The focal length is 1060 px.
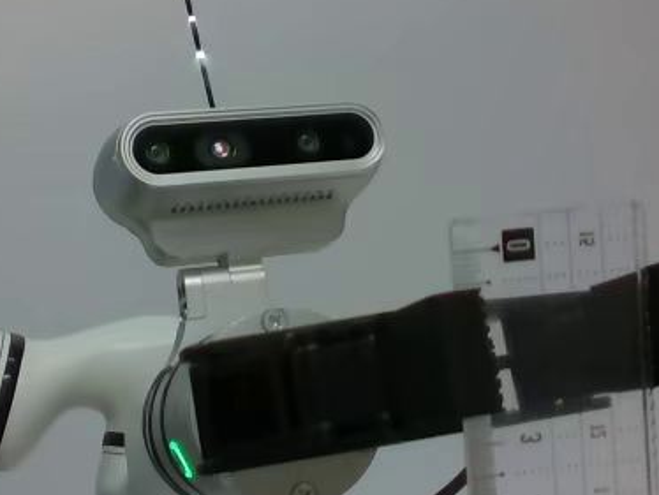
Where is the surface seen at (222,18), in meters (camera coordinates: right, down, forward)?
(-0.081, -0.174, 0.810)

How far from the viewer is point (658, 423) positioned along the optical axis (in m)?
0.847

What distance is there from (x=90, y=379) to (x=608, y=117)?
53.7 centimetres

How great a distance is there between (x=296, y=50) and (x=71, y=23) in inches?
6.71

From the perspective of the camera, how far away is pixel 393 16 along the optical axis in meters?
0.825

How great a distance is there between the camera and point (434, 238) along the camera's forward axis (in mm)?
826

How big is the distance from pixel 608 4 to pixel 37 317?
0.496 meters

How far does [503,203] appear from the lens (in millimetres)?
833

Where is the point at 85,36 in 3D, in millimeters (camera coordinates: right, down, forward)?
(-183, -159, 797)

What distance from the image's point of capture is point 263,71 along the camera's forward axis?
2.667 feet

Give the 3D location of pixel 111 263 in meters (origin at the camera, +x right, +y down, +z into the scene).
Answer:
(-0.164, 0.012, 0.796)

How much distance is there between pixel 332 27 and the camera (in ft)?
2.689

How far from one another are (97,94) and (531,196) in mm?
340

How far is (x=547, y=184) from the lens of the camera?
2.745 ft

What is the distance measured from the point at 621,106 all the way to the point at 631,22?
0.214 ft

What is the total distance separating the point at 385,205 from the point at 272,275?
0.336 ft

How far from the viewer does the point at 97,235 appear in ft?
2.606

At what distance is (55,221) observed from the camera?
2.592 feet
